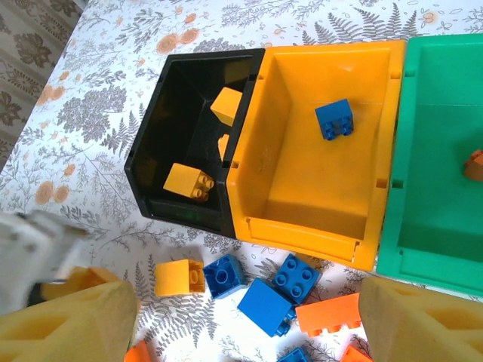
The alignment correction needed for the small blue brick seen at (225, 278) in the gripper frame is 1.8cm to the left and 13.5cm down.
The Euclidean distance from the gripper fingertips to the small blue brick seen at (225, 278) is 20.2cm.
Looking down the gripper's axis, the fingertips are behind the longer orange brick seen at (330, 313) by 9.2cm.
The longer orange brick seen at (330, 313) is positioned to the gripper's right.
